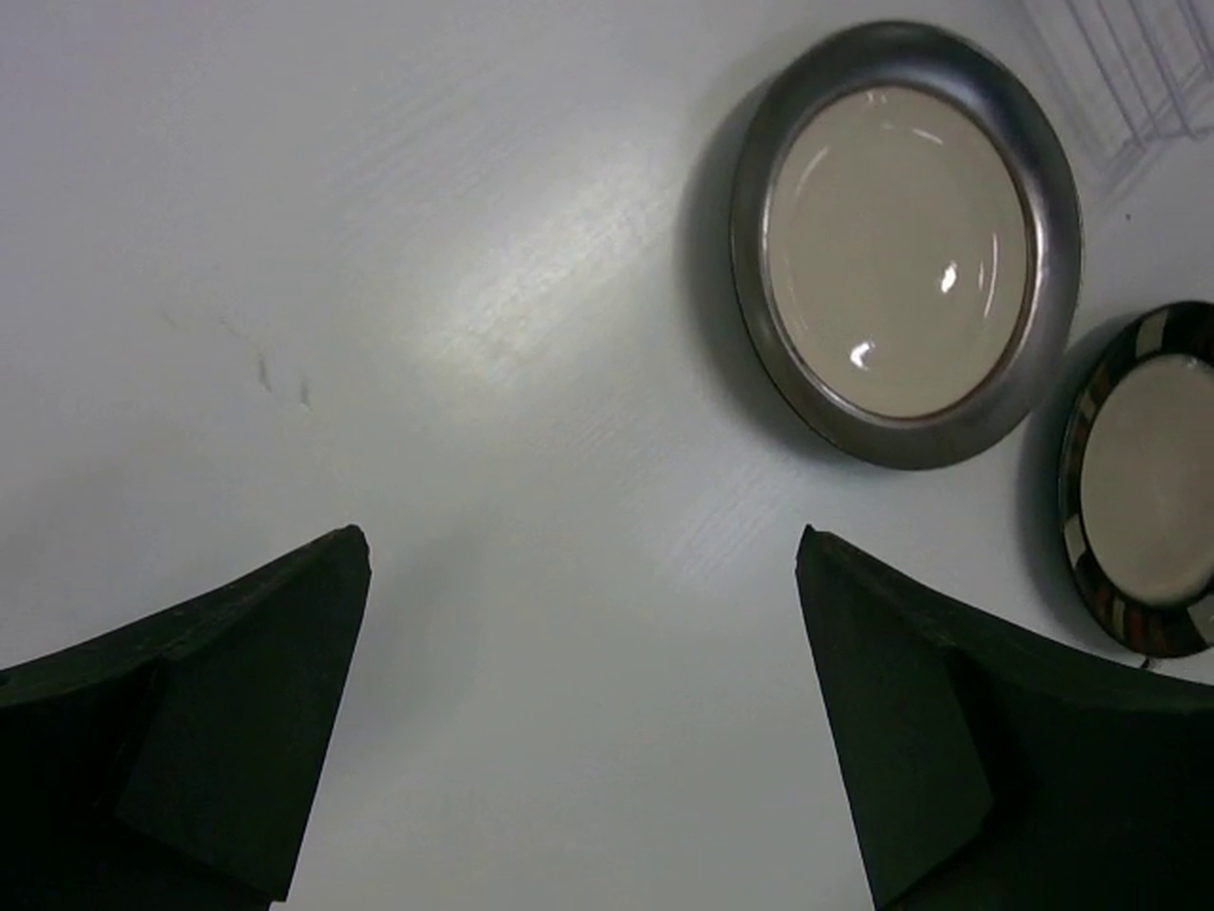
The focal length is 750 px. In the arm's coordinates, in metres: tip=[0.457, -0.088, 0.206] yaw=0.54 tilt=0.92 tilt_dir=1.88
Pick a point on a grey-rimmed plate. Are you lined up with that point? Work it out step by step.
Grey-rimmed plate: pixel (875, 55)
Going straight down, the gripper lands at: (473, 504)
Gap right in the picture ≈ 0.190 m
Gap up in the picture ≈ 0.215 m
Picture right, in the arm's axes = (cos(yaw), sin(yaw)) = (cos(0.54), sin(0.54)) = (0.858, 0.514)
Picture up, in the arm's axes = (-sin(yaw), cos(yaw)) = (-0.514, 0.858)
Move = gap right × picture right + gap up × picture up = 0.190 × (0.858, 0.514) + 0.215 × (-0.514, 0.858) = (0.053, 0.282) m
New position = tip + move = (0.457, -0.088) + (0.053, 0.282) = (0.510, 0.194) m
Distance to move = √(0.053² + 0.282²) = 0.287 m
Lined up (within 0.02 m)? 0.287 ≥ 0.02, so no
